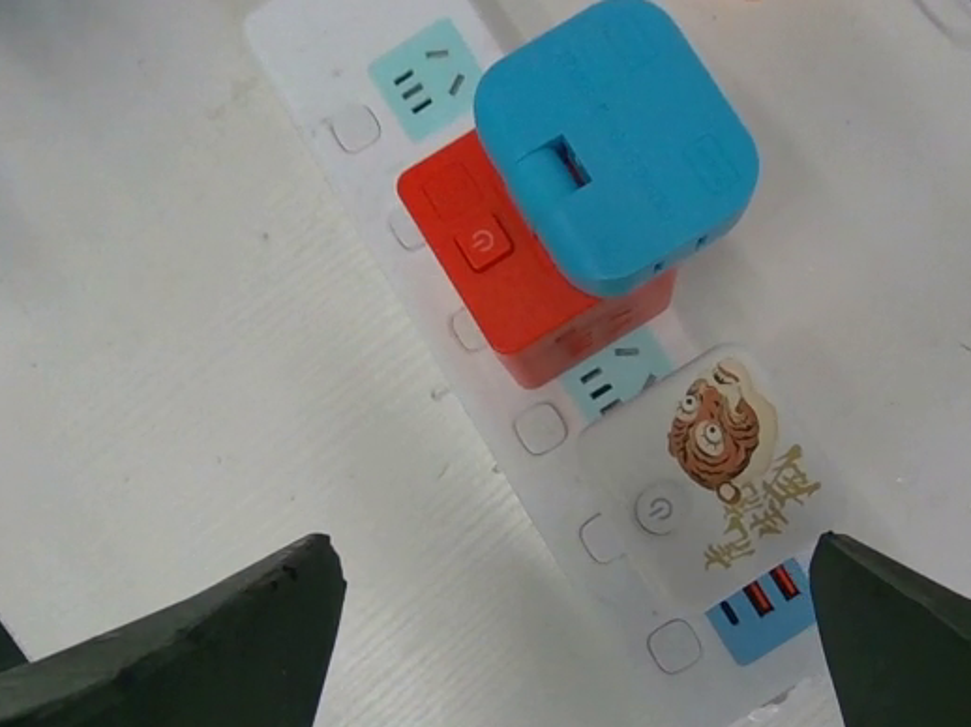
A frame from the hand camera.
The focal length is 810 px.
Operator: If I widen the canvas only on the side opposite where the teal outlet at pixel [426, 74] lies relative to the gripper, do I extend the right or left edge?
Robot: right
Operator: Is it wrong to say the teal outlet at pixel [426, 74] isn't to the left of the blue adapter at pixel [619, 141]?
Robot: yes
